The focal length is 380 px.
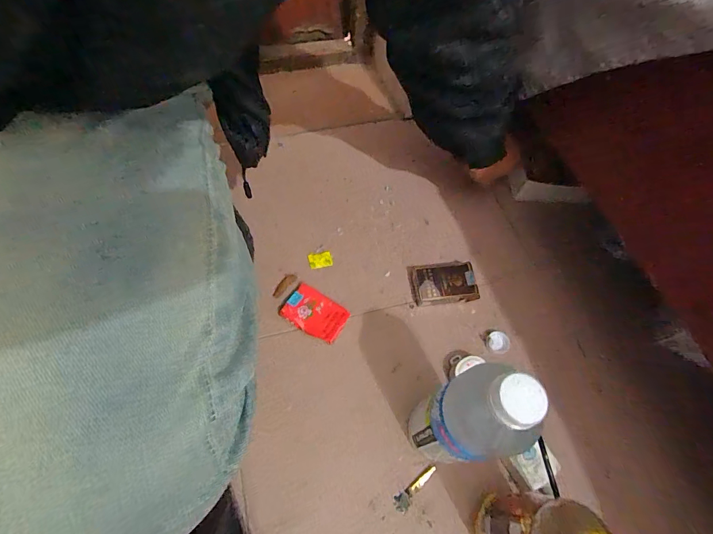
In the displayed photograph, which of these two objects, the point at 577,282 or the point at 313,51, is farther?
the point at 313,51

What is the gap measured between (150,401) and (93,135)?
0.466ft

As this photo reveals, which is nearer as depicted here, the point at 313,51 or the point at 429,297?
the point at 429,297

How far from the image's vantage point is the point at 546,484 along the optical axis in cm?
45.0

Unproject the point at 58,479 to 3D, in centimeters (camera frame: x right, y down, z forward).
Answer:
(-12.1, 8.6, 15.6)

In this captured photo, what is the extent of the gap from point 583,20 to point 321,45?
0.587 metres

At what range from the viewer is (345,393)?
0.521 m

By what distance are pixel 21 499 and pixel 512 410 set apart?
27.9cm

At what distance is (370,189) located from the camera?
680 mm

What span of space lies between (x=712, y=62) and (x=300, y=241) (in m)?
0.498

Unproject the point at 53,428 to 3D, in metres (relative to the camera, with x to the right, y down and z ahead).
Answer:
(-0.124, 0.066, 0.157)

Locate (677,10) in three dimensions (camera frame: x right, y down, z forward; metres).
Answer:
(0.240, -0.193, 0.288)

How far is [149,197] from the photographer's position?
8.23 inches

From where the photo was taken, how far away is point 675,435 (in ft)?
1.550

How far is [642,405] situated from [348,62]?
79.8 cm

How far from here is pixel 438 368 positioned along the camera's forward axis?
541 millimetres

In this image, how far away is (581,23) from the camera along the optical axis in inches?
14.73

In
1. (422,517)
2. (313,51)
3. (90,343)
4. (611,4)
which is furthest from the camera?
(313,51)

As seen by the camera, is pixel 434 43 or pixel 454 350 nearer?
pixel 434 43

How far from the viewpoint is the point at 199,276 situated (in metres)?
0.215

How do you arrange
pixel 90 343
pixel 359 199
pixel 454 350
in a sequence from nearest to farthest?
pixel 90 343 < pixel 454 350 < pixel 359 199

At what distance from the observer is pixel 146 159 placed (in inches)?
8.55

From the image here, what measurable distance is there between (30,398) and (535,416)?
0.296 m
